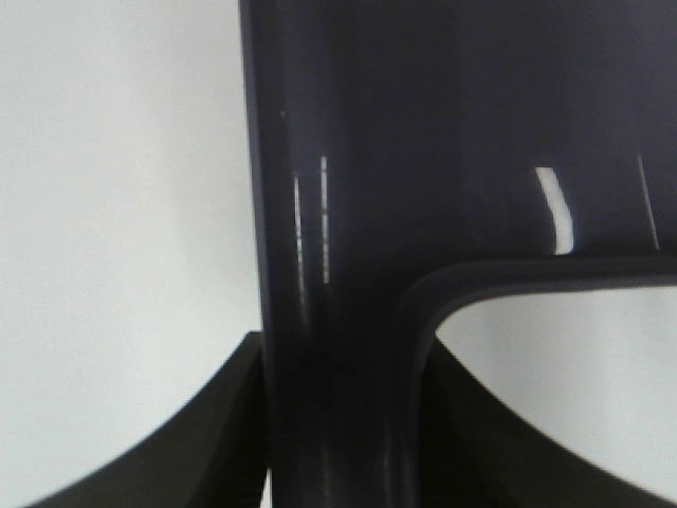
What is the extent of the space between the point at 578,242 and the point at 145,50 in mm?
159

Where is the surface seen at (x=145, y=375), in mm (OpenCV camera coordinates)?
(-75, 57, 207)

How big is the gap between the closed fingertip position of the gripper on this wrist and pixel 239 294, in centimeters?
8.5

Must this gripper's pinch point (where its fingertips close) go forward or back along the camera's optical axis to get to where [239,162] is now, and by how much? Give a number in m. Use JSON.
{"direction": "forward", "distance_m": 0.065}

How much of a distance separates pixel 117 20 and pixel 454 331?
0.160 m

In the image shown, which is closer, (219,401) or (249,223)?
(219,401)

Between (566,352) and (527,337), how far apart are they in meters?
0.015

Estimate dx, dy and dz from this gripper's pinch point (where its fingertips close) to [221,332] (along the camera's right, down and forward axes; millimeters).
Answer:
(-44, 7, 80)

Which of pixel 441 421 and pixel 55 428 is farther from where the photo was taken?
pixel 55 428

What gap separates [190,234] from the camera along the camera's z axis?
193 mm

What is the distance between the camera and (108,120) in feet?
0.612

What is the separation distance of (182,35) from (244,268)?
0.084 m

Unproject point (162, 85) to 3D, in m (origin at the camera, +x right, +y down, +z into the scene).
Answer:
(-0.060, -0.051, 0.182)

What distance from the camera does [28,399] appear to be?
214 mm

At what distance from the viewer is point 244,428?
8.7cm

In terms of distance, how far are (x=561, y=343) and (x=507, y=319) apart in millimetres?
21

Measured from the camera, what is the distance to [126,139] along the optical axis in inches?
7.38

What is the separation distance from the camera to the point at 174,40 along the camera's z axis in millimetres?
179

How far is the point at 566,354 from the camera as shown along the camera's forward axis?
19.0 cm

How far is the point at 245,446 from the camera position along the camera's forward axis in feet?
0.290

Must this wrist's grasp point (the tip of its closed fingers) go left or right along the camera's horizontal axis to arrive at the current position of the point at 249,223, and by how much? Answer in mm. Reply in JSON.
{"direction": "left", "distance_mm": 32}

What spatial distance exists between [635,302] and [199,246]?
0.157m

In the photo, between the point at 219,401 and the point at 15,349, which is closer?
the point at 219,401

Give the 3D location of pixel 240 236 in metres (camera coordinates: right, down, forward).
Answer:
(-0.035, 0.002, 0.192)

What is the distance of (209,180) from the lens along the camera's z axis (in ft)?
0.618
